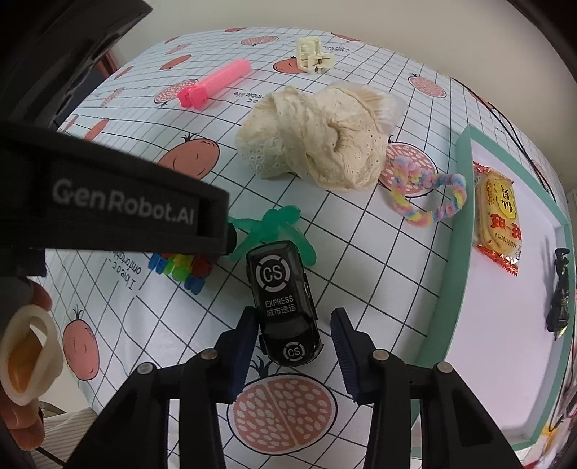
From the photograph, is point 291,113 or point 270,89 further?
point 270,89

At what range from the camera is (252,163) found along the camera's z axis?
0.153 metres

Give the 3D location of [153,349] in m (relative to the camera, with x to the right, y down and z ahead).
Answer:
(-0.101, 0.069, 0.127)

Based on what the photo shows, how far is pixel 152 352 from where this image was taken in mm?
126

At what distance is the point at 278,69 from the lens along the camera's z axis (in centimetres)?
22.6

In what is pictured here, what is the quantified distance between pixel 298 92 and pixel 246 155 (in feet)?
0.205

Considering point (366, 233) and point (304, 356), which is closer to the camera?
point (304, 356)

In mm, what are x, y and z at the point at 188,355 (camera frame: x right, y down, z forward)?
(-70, 68, 126)

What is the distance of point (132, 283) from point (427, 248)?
0.229 meters

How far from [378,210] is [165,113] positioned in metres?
0.279

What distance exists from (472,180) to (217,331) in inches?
8.69

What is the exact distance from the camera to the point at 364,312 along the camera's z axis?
0.132 meters

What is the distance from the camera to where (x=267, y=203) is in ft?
0.516

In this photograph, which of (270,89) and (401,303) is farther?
(270,89)

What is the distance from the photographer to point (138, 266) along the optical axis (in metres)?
0.146

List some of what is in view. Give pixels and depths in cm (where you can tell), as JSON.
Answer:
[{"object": "green-rimmed tray", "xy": [458, 231], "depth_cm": 13.3}, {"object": "pastel twisted ring", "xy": [427, 196]}, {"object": "snack packet", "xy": [496, 216]}, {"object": "black clip", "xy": [560, 292]}, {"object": "cream lace cloth", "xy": [317, 141]}, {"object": "pink hair roller", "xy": [216, 84], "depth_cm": 19.8}]

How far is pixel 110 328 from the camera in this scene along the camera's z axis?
13.1 cm

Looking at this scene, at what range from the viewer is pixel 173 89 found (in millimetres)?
231
